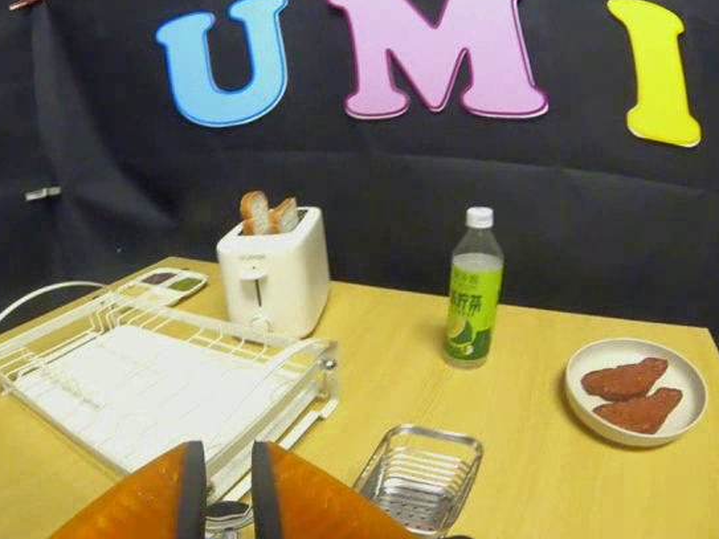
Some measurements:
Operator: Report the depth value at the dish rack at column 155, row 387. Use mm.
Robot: roughly 460 mm
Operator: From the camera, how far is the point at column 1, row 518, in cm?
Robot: roughly 22.4 cm
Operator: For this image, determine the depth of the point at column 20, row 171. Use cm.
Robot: roughly 81.7 cm
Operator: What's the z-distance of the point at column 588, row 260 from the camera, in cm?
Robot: roughly 68.5 cm
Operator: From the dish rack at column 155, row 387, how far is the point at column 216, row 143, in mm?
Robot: roughly 561 mm
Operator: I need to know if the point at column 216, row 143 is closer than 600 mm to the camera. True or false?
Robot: false
